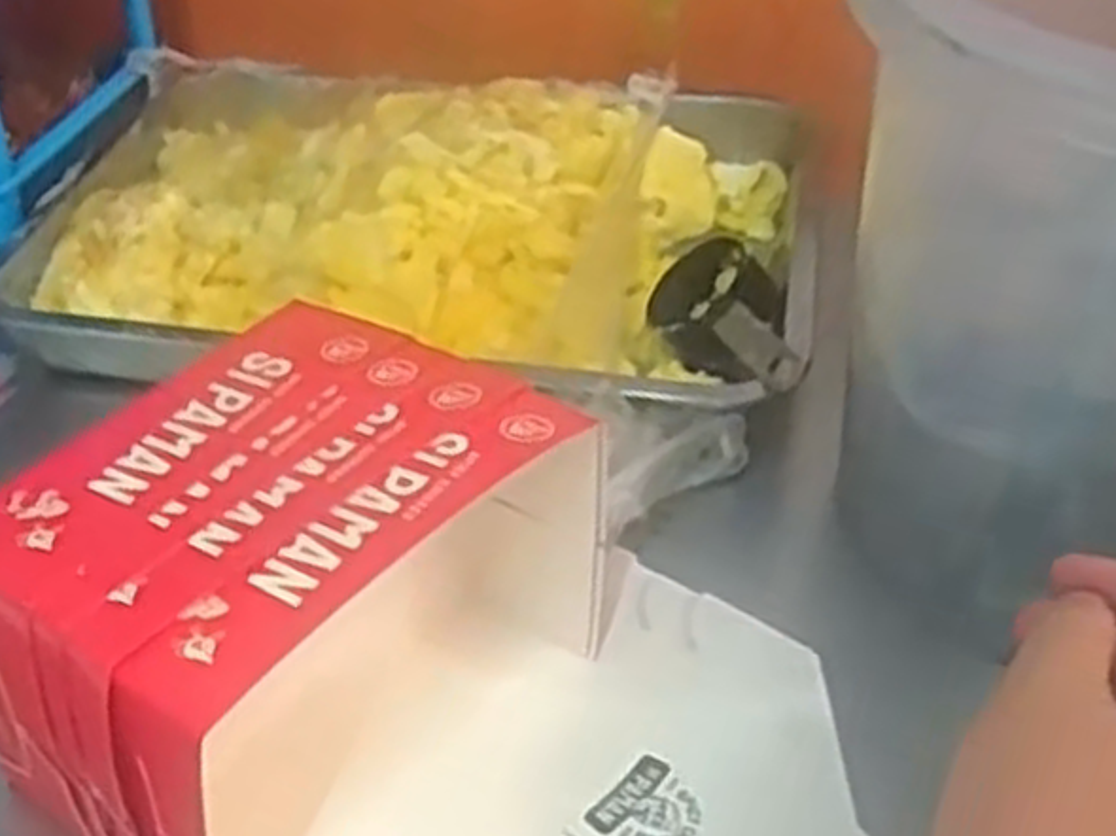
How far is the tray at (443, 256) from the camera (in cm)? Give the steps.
Opposite edges: (21, 246), (788, 285)
Real size ≈ 39.3 cm
Apparent size = √((788 − 21)² + (285 − 246)²) = 768 px
Focal length ≈ 1390 px
Depth = focal length × real size ÷ apparent size = 1390 × 39.3 ÷ 768 = 71.1 cm
